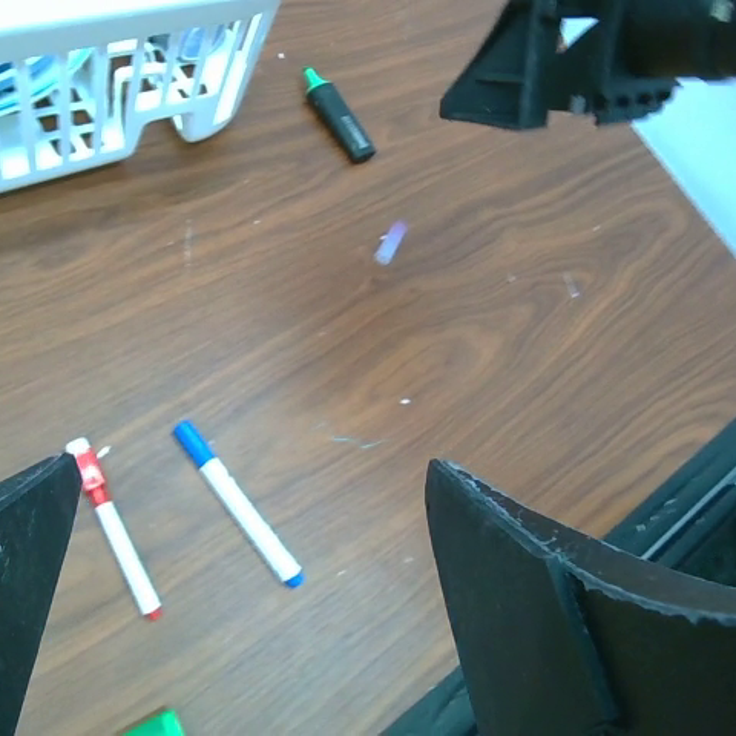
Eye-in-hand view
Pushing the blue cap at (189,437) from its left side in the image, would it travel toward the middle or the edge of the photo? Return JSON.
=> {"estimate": "the middle"}
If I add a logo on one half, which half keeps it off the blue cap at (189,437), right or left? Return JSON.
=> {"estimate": "right"}
